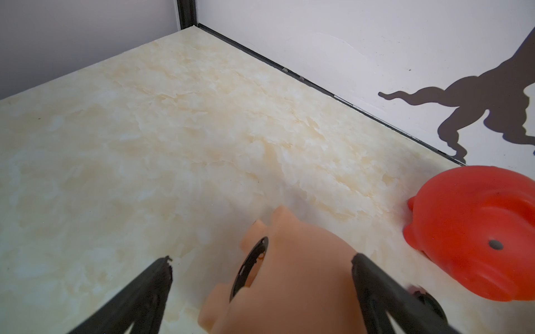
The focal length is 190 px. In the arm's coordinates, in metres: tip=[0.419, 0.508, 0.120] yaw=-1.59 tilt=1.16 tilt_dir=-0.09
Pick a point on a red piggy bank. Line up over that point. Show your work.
Red piggy bank: at (471, 227)
Going straight down, the gripper lands at: (244, 293)
Error right in the image ≈ 0.185 m
Error up in the image ≈ 0.041 m
Image right, in the arm's axes = (cos(yaw), sin(yaw)) = (cos(-1.59), sin(-1.59)) = (-0.019, -1.000)
Image up, in the arm's axes = (-sin(yaw), cos(yaw)) = (1.000, -0.019)
Move = error right × image right + error up × image up = 0.185 × (-0.019, -1.000) + 0.041 × (1.000, -0.019) = (0.037, -0.186) m
New position = tip + move = (0.419, 0.508) + (0.037, -0.186) = (0.456, 0.322) m
Length of the move = √(0.037² + (-0.186)²) = 0.190 m
Already lined up (within 0.02 m)? 0.190 ≥ 0.02, so no
